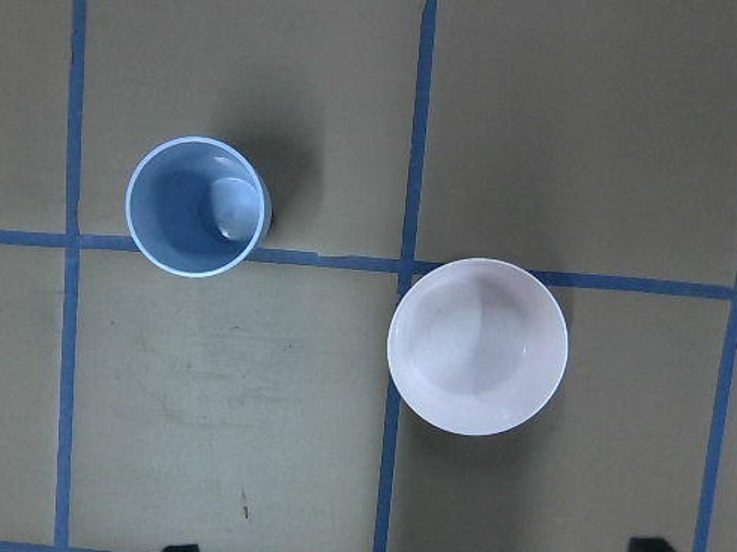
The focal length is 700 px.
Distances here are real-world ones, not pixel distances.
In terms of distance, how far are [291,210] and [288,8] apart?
0.14 metres

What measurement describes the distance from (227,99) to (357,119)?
92 millimetres

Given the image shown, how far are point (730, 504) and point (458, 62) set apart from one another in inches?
14.98

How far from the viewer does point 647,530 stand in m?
0.52

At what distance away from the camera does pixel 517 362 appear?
0.50m

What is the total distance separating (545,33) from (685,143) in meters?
0.12

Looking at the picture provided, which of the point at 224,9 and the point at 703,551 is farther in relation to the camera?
the point at 703,551

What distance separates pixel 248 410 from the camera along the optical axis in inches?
19.93

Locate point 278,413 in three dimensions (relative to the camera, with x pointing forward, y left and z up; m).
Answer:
(0.507, 0.066, -0.101)

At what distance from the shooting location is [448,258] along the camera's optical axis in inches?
19.63

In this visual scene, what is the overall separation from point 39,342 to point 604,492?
1.409 ft

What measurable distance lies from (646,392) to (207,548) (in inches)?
13.60

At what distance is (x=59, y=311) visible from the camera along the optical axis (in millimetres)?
499

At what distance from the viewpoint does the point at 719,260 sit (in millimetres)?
501

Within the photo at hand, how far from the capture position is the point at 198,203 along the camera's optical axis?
49.0cm

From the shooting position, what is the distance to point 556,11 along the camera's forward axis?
485 mm

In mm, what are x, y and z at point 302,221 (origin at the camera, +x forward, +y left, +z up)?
(496, 47, 39)

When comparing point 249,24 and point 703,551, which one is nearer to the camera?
point 249,24

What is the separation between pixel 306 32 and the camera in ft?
1.59

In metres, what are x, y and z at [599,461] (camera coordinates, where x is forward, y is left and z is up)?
(0.512, -0.171, -0.137)
